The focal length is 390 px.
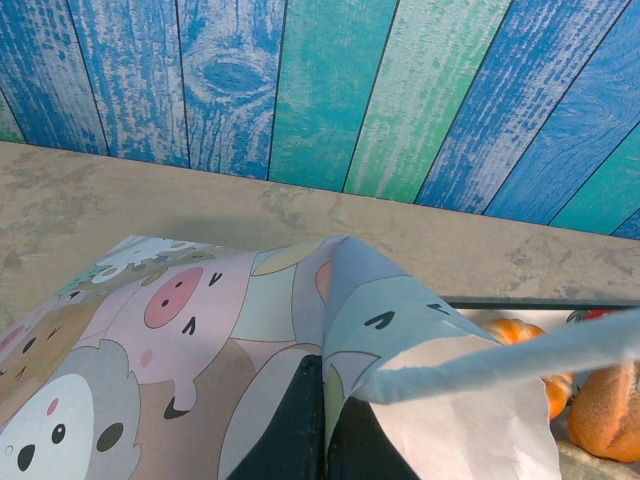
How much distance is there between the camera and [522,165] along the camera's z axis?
0.46m

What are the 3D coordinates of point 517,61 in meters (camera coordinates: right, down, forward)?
(0.186, -0.170, 0.367)

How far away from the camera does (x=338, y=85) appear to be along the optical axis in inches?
15.47

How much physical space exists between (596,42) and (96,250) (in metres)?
0.50

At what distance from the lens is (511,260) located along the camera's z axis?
1.488 ft

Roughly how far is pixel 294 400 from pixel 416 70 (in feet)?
1.24

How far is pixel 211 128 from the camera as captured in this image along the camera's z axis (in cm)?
43.5

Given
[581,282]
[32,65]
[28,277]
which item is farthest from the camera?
[581,282]

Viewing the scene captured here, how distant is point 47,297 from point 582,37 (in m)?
0.53

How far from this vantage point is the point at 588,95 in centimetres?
38.8

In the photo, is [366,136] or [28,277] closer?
[28,277]

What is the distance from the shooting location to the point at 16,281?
1.100 ft

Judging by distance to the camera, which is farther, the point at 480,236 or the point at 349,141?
the point at 480,236

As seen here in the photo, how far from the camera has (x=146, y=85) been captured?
1.308 feet

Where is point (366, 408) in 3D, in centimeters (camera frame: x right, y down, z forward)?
(0.8, 2.9, 6.7)

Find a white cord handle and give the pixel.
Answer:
[500, 360]

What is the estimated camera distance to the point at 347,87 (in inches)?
15.53

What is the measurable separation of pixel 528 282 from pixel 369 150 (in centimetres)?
23.4
